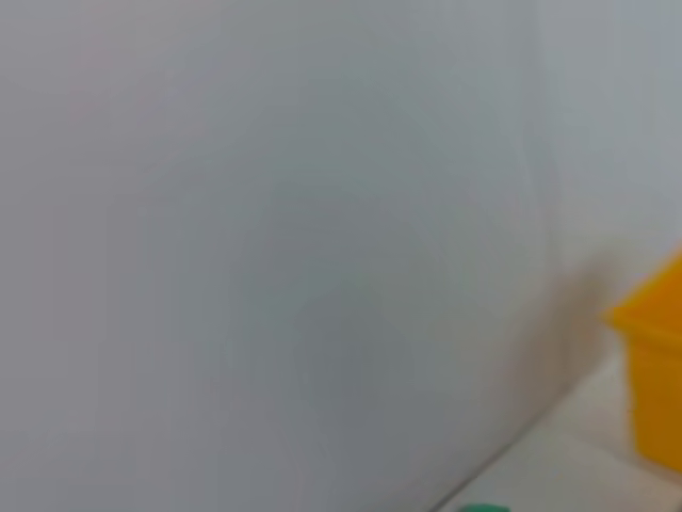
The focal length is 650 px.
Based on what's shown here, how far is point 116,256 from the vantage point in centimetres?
27.4

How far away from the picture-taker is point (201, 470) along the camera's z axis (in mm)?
328

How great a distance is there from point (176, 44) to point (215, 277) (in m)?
0.105

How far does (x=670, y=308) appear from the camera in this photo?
0.455 metres

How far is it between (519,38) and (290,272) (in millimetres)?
214

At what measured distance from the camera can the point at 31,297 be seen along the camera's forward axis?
256 mm

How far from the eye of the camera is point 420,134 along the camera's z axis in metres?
0.372

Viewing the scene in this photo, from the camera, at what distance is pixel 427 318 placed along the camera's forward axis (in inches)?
16.23

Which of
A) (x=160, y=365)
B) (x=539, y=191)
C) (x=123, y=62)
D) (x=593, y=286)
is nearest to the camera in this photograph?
(x=123, y=62)

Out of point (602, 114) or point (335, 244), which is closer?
point (335, 244)

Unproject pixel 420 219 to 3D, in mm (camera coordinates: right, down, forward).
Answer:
(52, -24, 387)

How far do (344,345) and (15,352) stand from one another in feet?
0.571

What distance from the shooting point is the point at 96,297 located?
0.272 metres

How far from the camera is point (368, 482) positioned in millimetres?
412

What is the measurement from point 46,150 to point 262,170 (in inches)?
3.83

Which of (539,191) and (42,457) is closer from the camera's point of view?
(42,457)

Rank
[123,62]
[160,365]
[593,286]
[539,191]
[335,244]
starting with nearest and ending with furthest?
[123,62], [160,365], [335,244], [539,191], [593,286]

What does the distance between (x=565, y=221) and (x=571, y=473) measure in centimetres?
18.1

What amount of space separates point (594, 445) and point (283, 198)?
307 mm

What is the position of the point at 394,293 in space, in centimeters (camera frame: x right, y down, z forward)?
(3.6, 2.1, 38.7)

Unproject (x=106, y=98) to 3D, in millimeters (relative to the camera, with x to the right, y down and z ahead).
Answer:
(-90, -63, 258)

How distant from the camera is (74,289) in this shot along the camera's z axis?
26.6 cm

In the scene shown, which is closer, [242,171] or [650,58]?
[242,171]
